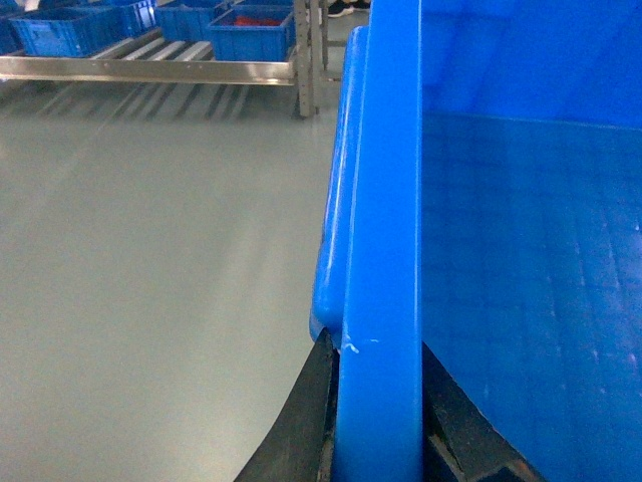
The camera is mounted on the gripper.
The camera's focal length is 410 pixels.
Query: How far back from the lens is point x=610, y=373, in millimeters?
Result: Approx. 231 mm
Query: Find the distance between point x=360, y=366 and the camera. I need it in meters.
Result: Approx. 0.071 m
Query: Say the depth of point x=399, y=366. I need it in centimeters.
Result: Approx. 7.1 cm
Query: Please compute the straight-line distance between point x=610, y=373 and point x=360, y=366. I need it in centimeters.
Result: Approx. 22.7 cm
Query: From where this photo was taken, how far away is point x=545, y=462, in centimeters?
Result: Approx. 21.0 cm
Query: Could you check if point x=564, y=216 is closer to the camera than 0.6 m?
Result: Yes
